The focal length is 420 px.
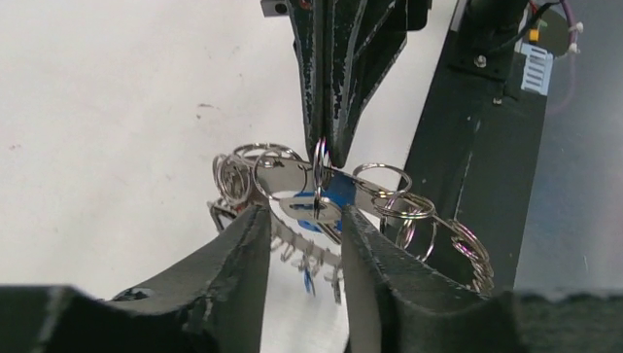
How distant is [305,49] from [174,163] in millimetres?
340

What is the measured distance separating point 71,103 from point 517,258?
0.510 meters

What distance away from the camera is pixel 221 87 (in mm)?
490

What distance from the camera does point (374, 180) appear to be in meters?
0.440

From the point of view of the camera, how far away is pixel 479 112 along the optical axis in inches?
18.46

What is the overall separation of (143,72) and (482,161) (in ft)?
1.317

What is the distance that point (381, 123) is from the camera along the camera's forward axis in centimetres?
46.8

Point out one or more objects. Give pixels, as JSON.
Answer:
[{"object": "blue-headed key", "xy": [339, 191]}]

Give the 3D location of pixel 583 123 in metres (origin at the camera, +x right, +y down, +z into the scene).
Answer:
(0.302, -0.059, 0.464)

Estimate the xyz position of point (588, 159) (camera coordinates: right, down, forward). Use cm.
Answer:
(29.4, -1.8, 44.6)

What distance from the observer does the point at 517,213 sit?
0.421 m

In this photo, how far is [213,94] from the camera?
0.486 metres

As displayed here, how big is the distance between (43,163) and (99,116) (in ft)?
0.256

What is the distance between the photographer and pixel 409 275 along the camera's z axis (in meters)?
0.085

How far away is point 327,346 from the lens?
37.6cm

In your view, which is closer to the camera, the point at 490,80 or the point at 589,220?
the point at 589,220

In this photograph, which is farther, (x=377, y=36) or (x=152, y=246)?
(x=152, y=246)

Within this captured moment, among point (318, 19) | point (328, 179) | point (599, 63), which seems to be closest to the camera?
point (318, 19)
